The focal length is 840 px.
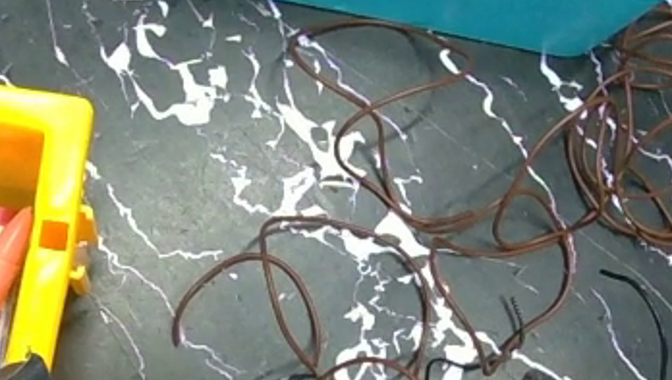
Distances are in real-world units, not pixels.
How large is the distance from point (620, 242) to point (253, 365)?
14.7cm

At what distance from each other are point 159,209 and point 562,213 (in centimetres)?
14.9

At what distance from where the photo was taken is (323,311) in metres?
0.286

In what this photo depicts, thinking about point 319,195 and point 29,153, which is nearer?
point 29,153

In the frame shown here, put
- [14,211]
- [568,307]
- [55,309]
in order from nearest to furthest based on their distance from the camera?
1. [55,309]
2. [14,211]
3. [568,307]

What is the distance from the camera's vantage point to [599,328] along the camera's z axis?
0.311 m

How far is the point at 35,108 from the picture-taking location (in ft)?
0.651

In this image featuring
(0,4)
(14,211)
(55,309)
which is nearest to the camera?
(55,309)

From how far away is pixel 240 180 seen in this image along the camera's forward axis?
28.9 centimetres

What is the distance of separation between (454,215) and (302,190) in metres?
0.056

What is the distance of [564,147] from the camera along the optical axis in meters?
0.324

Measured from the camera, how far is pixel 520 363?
0.300 meters

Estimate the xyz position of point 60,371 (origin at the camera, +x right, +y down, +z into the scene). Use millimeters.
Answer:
(-89, 58, 259)

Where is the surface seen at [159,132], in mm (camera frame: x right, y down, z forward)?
(-60, -19, 285)

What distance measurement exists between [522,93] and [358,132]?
6.7cm

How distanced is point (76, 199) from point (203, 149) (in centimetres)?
9.4

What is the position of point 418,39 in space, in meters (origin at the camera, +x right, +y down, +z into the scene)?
(0.030, -0.055, 0.318)

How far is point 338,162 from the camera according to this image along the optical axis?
29.9 cm

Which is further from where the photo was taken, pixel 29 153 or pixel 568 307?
pixel 568 307

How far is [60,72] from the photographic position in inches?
11.07

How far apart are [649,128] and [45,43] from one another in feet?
0.745

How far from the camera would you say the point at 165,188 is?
281 mm
